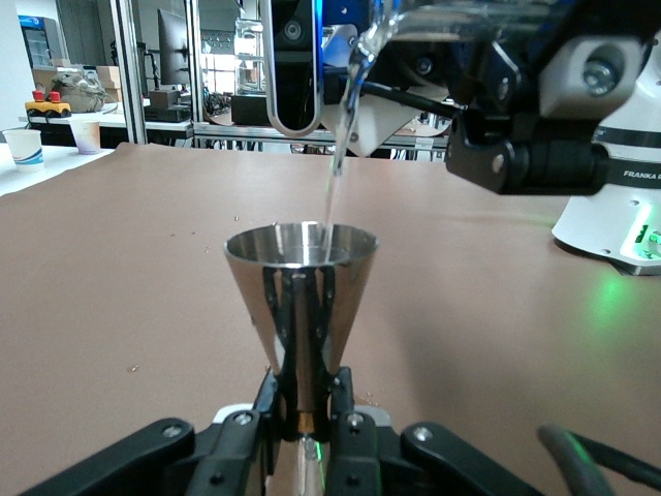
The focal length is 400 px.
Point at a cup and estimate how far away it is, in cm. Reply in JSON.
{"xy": [24, 142], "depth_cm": 87.8}
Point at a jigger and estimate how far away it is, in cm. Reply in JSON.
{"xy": [302, 286], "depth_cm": 10.3}
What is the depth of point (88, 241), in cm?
55.0
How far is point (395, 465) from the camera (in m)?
0.11
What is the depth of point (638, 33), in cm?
12.2
